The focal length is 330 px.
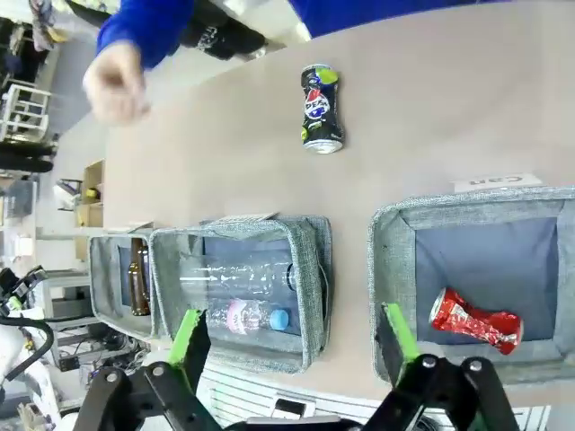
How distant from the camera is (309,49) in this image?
506 millimetres

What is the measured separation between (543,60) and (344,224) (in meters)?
0.392

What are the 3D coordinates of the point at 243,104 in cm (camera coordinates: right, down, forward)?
(-8.3, -21.9, 57.8)

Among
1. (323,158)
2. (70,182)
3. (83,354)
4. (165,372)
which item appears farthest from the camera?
(70,182)

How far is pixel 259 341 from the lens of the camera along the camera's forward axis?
0.534 metres

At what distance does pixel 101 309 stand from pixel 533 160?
37.90 inches

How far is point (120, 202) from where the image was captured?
2.613 feet

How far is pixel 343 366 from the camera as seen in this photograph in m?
0.465

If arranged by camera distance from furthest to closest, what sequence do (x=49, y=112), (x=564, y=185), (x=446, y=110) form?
1. (x=49, y=112)
2. (x=446, y=110)
3. (x=564, y=185)

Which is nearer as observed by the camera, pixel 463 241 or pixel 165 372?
pixel 165 372

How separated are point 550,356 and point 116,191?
0.999 meters

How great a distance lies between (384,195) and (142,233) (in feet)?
1.584

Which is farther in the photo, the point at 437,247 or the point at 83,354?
the point at 83,354

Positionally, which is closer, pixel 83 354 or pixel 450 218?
pixel 450 218

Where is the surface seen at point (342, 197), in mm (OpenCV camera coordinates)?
(81, -36, 474)

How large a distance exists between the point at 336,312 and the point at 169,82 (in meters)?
2.176

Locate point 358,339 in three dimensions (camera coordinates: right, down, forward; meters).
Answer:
(0.106, 0.177, 0.454)

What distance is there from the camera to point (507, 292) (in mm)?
344

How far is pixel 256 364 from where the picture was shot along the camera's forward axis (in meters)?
0.454

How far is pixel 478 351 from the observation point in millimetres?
354

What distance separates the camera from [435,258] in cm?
39.6

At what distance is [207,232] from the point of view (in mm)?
466

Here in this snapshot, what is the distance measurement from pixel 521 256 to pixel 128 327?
78.0 cm
